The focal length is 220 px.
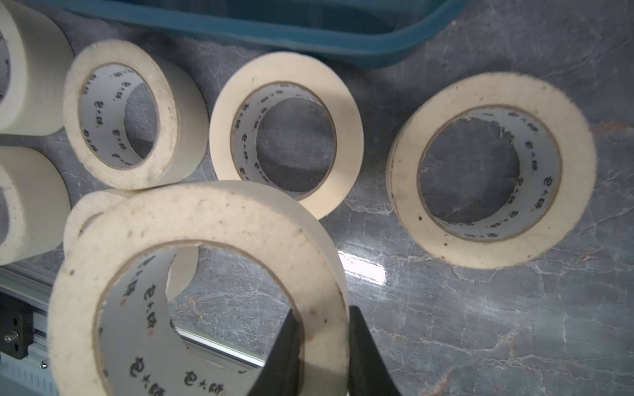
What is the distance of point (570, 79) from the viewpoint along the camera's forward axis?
0.16 metres

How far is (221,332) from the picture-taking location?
239mm

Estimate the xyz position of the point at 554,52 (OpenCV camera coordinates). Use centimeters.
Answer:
(16.3, -9.1, 15.5)

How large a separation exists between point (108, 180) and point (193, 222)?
18.8 cm

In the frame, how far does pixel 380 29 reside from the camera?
17.1 centimetres

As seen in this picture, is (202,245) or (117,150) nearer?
(202,245)

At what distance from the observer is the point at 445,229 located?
14.9cm

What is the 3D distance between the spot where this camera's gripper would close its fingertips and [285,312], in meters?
0.14

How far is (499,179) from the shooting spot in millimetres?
171

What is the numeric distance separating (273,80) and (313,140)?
0.181 feet

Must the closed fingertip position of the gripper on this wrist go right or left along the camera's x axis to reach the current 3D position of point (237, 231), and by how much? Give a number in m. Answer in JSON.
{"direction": "left", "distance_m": 0.028}

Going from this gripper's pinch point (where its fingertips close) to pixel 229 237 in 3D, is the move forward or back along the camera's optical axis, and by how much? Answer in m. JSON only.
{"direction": "back", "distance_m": 0.022}

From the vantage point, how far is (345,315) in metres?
0.07

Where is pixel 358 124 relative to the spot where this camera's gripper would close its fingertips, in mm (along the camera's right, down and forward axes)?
(25, -94, 56)

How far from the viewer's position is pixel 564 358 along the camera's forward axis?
0.18 m

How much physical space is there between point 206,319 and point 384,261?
0.20 meters

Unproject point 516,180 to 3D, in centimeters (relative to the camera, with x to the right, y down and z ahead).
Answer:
(14.9, -0.8, 17.0)

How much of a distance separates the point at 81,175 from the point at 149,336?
0.25 m

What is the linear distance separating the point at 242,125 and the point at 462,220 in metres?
0.19

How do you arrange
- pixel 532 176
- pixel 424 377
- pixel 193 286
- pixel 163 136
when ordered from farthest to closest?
1. pixel 193 286
2. pixel 424 377
3. pixel 163 136
4. pixel 532 176

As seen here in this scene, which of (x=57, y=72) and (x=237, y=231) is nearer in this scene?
(x=237, y=231)

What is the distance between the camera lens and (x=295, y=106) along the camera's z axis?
0.631 feet

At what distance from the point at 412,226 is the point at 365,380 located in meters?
0.11

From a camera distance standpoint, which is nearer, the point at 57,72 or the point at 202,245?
the point at 202,245

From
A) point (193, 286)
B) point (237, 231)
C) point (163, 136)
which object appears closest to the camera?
point (237, 231)

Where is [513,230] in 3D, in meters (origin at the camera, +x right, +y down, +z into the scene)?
(0.125, 0.023, 0.145)

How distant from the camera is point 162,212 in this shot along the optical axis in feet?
0.25
